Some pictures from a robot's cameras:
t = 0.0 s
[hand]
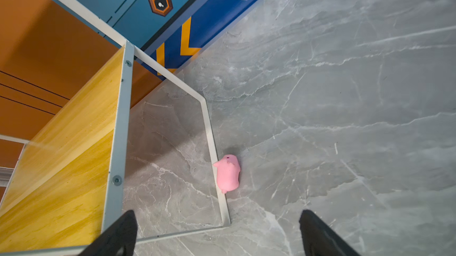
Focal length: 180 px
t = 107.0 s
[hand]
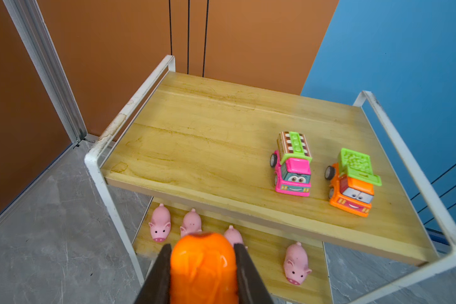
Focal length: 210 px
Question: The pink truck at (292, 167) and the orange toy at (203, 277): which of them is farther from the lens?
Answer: Between the pink truck at (292, 167) and the orange toy at (203, 277), the greater distance from the camera belongs to the pink truck.

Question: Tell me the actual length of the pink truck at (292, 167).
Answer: The length of the pink truck at (292, 167) is about 2.2 inches.

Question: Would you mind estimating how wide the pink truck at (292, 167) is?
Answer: The span of the pink truck at (292, 167) from edge to edge is 1.5 inches.

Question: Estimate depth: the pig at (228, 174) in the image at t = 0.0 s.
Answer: In camera coordinates, the pig at (228, 174) in the image at t = 0.0 s has a depth of 9.2 inches.

